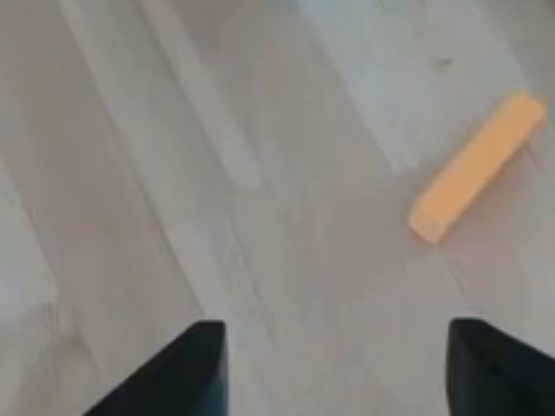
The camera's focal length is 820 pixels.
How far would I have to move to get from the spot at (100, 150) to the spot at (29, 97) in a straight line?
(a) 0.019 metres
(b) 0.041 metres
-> (b) 0.041 metres
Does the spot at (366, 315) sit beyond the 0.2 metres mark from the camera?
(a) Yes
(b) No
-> (a) Yes
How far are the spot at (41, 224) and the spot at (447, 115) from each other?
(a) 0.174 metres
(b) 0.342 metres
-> (a) 0.174 metres
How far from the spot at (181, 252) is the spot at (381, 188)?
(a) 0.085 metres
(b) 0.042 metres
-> (a) 0.085 metres
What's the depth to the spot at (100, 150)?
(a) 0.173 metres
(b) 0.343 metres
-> (b) 0.343 metres
